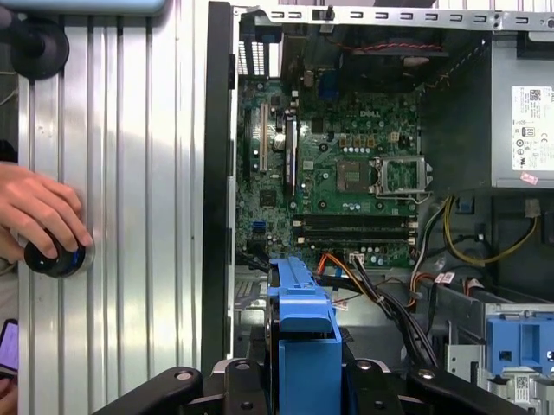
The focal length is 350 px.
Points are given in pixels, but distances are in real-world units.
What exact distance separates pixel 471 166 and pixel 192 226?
1.110 feet

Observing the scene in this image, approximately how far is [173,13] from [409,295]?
49.6cm

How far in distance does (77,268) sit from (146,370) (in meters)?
0.164

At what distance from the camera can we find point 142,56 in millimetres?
468

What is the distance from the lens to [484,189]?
0.336 metres

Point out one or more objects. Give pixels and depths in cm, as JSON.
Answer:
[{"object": "round black knob", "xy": [54, 258], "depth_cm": 40.5}]

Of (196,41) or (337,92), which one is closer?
(337,92)

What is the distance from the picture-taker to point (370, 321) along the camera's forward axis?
457 mm

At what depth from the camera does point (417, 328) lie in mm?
370

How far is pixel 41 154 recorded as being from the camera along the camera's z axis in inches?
18.17

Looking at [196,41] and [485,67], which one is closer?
[485,67]

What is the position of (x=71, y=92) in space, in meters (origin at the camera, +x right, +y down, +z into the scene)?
(-0.278, -0.163, 0.464)

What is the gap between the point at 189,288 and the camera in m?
0.461

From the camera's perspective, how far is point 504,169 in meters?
0.310

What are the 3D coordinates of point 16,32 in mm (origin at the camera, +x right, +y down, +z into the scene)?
(-317, -220, 418)

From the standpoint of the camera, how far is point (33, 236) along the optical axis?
383 millimetres

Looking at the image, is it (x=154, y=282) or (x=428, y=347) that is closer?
(x=428, y=347)

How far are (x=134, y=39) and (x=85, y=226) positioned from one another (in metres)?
0.266
